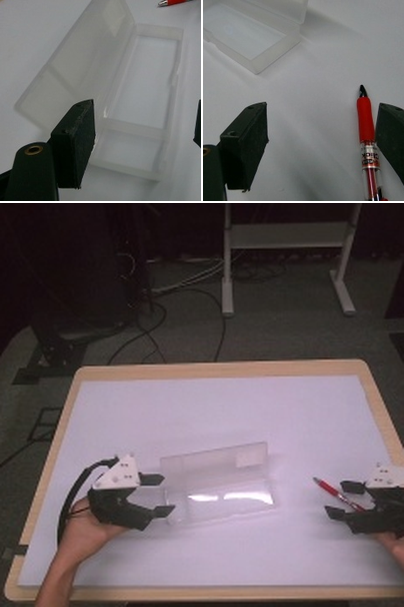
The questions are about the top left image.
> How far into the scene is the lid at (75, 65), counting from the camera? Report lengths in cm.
18.3 centimeters
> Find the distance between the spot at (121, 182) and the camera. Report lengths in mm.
173 millimeters
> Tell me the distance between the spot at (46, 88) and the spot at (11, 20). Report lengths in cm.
28.9 centimeters
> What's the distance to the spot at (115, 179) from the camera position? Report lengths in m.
0.175 meters
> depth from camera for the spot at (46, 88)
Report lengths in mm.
152 millimeters
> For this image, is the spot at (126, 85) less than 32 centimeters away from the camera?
yes
